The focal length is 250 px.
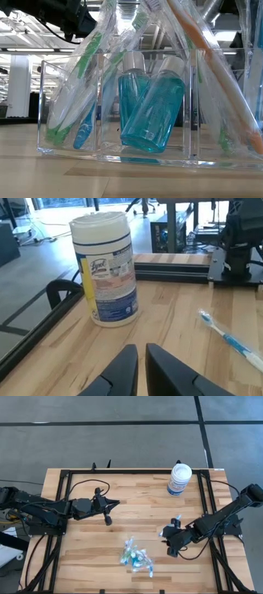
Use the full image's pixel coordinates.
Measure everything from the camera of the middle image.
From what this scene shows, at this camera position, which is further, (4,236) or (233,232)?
(4,236)

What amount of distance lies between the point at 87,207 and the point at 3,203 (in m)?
1.54

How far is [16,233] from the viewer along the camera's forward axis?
13.252ft

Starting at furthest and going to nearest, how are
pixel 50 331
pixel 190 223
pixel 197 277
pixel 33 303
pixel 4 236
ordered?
pixel 4 236
pixel 190 223
pixel 33 303
pixel 197 277
pixel 50 331

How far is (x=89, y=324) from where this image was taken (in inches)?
20.67

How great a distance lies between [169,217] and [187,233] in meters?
0.89

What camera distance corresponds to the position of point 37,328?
508mm

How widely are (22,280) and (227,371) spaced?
2891 mm

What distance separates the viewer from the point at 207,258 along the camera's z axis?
0.73 metres

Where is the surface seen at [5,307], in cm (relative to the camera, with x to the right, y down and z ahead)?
(-123.5, 10.4, 235.8)

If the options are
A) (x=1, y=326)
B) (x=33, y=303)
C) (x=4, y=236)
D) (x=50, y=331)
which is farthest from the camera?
(x=4, y=236)

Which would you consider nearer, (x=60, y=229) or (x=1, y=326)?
(x=1, y=326)

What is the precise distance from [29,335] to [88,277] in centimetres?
17.3

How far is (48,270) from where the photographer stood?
3.02 m

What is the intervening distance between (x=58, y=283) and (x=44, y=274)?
8.148ft

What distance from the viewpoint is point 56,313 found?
55.5 centimetres

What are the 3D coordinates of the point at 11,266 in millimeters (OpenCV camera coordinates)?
(-1647, -417, 3309)

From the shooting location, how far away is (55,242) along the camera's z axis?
394.4 cm

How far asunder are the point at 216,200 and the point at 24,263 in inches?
103.82

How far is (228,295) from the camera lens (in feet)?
1.84

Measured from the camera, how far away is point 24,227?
13.938ft

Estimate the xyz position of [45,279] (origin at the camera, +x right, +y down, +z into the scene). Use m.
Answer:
(-0.994, -0.201, 2.810)

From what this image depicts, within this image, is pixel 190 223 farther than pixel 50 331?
Yes
